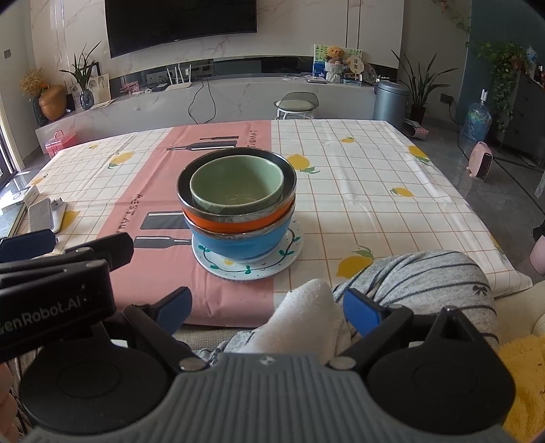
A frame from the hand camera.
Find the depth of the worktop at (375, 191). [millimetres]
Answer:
442
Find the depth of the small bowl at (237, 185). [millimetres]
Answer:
287
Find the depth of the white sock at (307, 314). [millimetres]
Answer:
161
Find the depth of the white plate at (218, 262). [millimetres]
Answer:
297
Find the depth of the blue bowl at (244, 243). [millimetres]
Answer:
245
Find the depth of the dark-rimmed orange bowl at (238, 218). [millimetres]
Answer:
224
